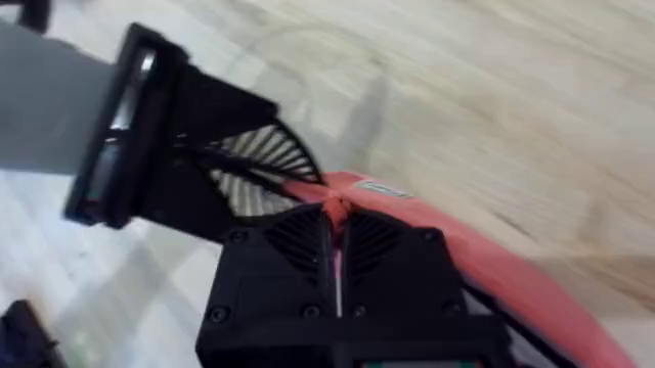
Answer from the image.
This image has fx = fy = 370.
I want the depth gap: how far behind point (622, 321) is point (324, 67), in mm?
124 mm behind.
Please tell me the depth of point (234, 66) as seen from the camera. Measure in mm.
Its depth is about 397 mm.
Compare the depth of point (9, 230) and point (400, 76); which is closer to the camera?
The nearer one is point (400, 76).
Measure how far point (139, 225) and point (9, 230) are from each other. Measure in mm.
Close to 215 mm.
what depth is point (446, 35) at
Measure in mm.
It's roughly 319 mm from the lens.
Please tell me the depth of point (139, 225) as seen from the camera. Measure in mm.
Somewhere near 394 mm.
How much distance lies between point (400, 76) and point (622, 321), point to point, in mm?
I get 235 mm.
